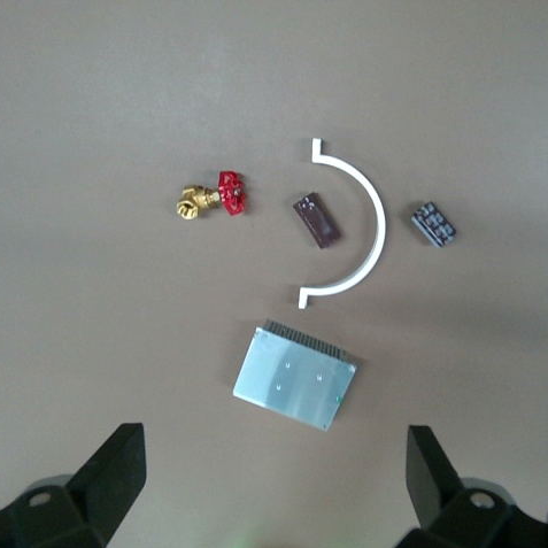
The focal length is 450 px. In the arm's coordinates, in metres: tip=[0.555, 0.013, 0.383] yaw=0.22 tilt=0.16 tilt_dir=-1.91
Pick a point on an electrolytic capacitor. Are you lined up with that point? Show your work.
Electrolytic capacitor: pixel (316, 220)
Spot straight below the gripper: (322, 259)
Offset right in the image ~ -0.005 m
Offset up in the image ~ 0.050 m
Image right, in the arm's axes = (cos(yaw), sin(yaw)) = (cos(0.22), sin(0.22)) = (0.976, 0.218)
Image up, in the arm's axes = (-sin(yaw), cos(yaw)) = (-0.218, 0.976)
Move = offset right * image right + offset up * image up = -0.005 * (0.976, 0.218) + 0.050 * (-0.218, 0.976) = (-0.016, 0.048) m
New position = tip + move = (0.555, 0.013) + (-0.016, 0.048) = (0.539, 0.061) m
Length of the move = sqrt((-0.016)**2 + 0.048**2) = 0.051 m
Lined up (within 0.02 m)? 0.051 >= 0.02, so no
